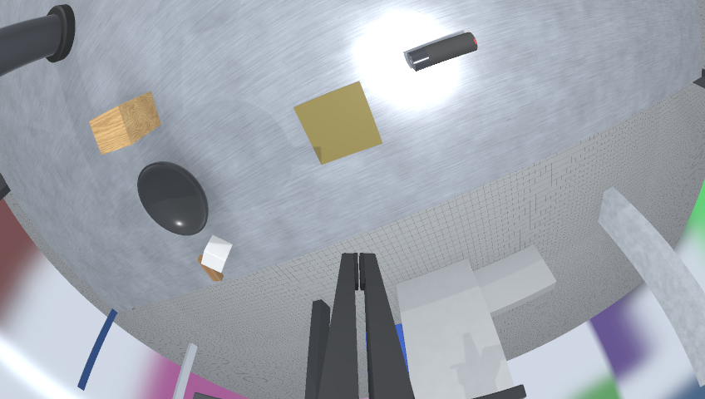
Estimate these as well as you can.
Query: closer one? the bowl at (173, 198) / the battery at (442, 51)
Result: battery
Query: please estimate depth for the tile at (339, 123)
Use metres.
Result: 0.272
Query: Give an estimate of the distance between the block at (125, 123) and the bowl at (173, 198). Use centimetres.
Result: 14.6
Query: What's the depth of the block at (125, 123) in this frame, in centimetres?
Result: 19.9
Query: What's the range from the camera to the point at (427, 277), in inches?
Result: 62.5
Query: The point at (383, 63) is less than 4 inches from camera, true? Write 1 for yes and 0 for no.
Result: 0
